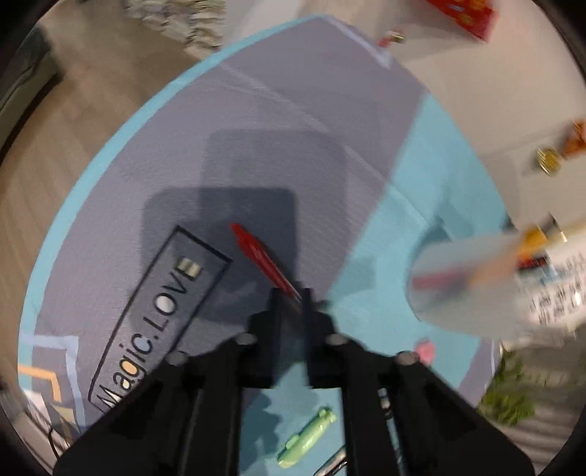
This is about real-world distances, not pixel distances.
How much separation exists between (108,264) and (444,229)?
272 millimetres

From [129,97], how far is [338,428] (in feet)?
3.422

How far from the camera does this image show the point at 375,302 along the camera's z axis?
152 mm

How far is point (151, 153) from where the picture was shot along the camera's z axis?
11.4 cm

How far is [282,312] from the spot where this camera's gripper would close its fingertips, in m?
0.012

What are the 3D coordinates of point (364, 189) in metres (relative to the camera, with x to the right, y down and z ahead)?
(0.051, -0.036, 0.157)

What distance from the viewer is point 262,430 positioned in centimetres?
11.7

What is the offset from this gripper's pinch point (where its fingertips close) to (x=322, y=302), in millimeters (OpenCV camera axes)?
(19, 6, 9)

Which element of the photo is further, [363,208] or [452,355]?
[452,355]

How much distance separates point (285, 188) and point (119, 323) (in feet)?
0.449

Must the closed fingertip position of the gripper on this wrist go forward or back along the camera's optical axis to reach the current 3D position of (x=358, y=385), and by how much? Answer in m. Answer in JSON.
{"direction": "back", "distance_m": 0.075}

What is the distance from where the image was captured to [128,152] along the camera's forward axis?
10.9 cm

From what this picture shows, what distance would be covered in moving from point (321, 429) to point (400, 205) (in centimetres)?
18.7

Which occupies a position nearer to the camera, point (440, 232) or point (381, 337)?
point (381, 337)

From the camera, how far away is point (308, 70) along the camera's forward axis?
0.154 m

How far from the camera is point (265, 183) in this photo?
13.5 cm

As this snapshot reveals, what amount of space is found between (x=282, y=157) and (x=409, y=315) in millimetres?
157

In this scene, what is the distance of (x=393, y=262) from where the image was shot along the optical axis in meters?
0.160

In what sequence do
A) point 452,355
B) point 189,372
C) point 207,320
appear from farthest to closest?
1. point 452,355
2. point 207,320
3. point 189,372

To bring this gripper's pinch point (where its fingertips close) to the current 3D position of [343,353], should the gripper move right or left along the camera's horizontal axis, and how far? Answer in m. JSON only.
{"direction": "right", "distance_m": 0.018}

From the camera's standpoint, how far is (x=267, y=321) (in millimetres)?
91

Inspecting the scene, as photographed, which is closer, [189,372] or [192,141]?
[189,372]

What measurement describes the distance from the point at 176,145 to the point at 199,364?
0.407 feet

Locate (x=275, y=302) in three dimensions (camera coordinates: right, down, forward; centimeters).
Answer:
(-0.9, 3.0, 10.3)

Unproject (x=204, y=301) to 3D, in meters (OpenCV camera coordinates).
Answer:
(-0.052, 0.036, 0.119)

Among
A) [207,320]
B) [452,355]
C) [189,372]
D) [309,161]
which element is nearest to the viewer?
[189,372]

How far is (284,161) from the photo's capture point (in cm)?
14.0
